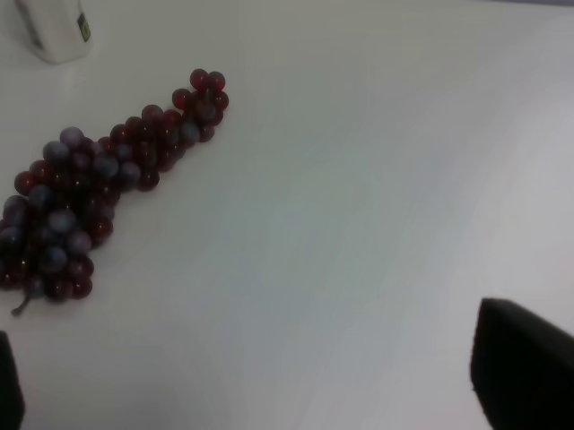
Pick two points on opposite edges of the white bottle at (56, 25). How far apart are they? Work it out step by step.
Real size ~ 5.3 cm
Endpoints: (29, 35), (84, 15)
Size in pixels = sqrt((84 - 29)**2 + (35 - 15)**2) = 59 px
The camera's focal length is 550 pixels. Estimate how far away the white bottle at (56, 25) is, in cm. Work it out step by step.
Depth = focal length * real size / size in pixels = 550 * 5.3 / 59 = 49.4 cm
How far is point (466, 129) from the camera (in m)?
0.497
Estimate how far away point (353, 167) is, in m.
0.470
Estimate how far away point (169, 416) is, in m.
0.350
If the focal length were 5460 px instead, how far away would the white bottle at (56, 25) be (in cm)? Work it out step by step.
Depth = focal length * real size / size in pixels = 5460 * 5.3 / 59 = 490.5 cm
